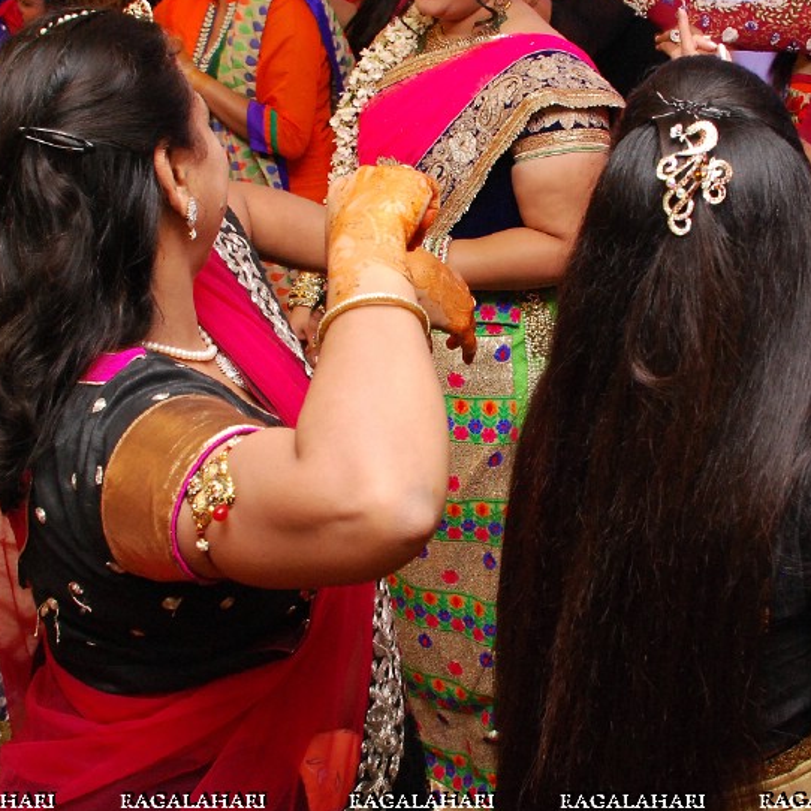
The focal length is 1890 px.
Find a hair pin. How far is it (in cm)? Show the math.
Position in the image: (692, 172)
Endpoints: (681, 234), (704, 106)
Size in the image = √((704 - 681)² + (234 - 106)²) = 130 px
Real size ≈ 9.2 cm
Depth = focal length × real size / size in the image = 1890 × 9.2 / 130 = 133.8 cm
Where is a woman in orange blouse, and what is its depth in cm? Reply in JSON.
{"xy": [256, 29], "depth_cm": 355.8}
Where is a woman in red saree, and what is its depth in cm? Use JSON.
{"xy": [494, 238], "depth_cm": 241.0}
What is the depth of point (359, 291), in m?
1.339
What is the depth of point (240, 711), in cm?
157.8
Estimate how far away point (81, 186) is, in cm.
145.8
